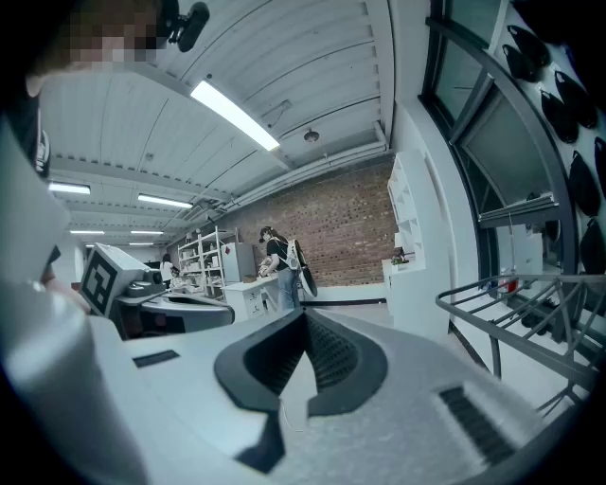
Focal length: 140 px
<question>Let me know the depth of the point at (418, 193).</question>
<answer>3.6 ft</answer>
<question>From where this photo was taken, how far away is the point at (335, 256)?</question>
<answer>8.4 ft</answer>
<question>Give the depth of the point at (358, 313) relative to the camera.</question>
<answer>6.7 ft</answer>
<question>What is the depth value of the point at (356, 216)?</question>
<answer>7.9 ft</answer>
<question>Is the point at (249, 296) nearer the camera than the point at (418, 224) is? Answer yes or no.</question>
<answer>No</answer>
<question>I need to know if the point at (417, 293) is closer than 1.6 ft to the camera. Answer yes or no.</question>
<answer>No</answer>
